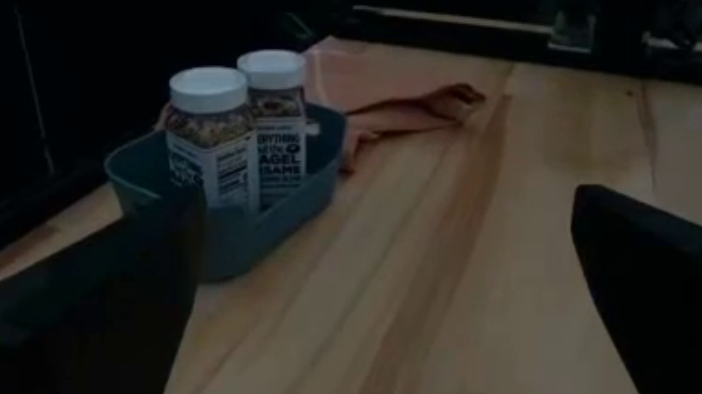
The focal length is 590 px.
Q: Does the teal tray at (243,238) lie closer than 180 mm to the tips of the claw? Return a boolean.
A: false
Q: i need the depth for the lid at (206,88)
[millimeters]
A: 339
Q: Tell me which way, left or right, the TCP should go for the lid at (206,88).
A: left
